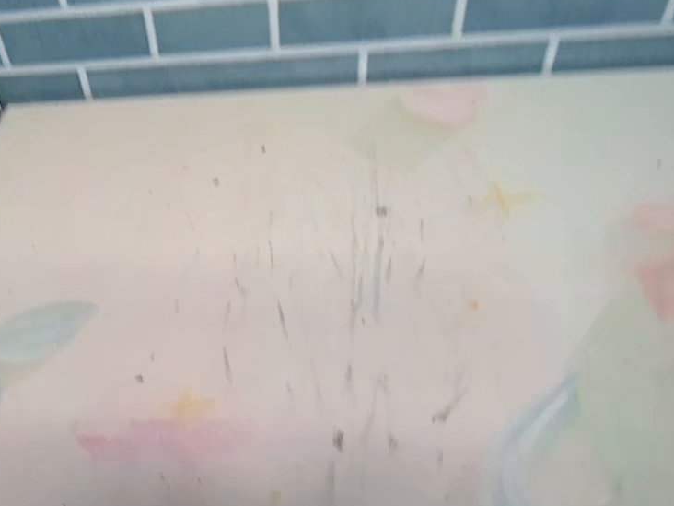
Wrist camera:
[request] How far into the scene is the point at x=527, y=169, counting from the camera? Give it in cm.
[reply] 36.6 centimeters.
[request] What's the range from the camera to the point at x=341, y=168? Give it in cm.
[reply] 36.6 centimeters.
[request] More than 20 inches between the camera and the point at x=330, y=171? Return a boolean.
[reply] False
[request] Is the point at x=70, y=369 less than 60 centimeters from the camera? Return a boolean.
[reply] True
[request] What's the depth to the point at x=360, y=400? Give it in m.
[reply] 0.262 meters.
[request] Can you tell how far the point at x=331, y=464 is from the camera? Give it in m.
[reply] 0.242 meters.
